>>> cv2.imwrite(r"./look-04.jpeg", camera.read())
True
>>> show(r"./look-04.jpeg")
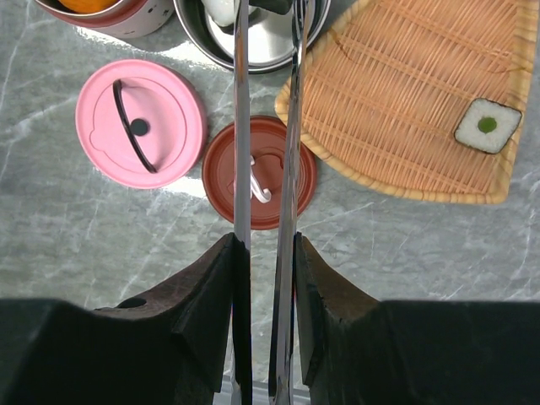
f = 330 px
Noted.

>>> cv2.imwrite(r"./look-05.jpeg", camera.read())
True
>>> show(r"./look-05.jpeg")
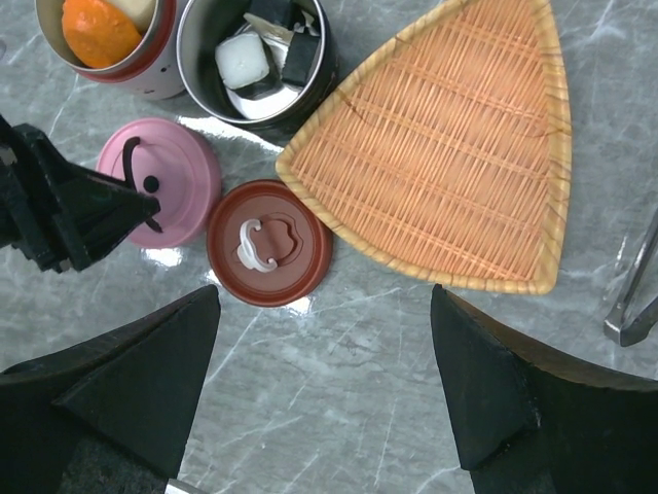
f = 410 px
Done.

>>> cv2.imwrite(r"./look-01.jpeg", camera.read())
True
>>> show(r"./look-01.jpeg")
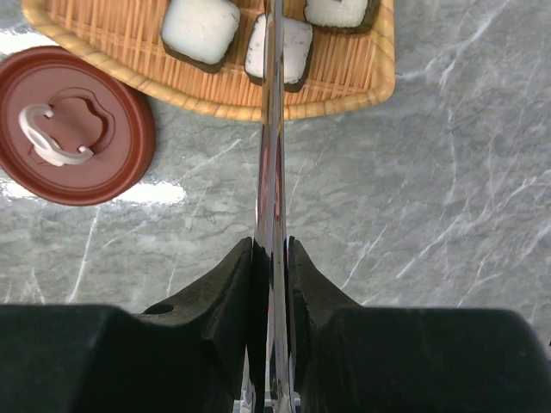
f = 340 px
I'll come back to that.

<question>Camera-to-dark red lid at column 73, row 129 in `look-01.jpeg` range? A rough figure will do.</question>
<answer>roughly 0.24 m</answer>
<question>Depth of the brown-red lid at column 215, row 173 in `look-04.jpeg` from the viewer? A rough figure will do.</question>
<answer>roughly 0.33 m</answer>
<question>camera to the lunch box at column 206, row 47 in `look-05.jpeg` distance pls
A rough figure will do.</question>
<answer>roughly 0.34 m</answer>
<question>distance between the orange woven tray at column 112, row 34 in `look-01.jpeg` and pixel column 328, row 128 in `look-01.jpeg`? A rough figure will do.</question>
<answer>roughly 0.17 m</answer>
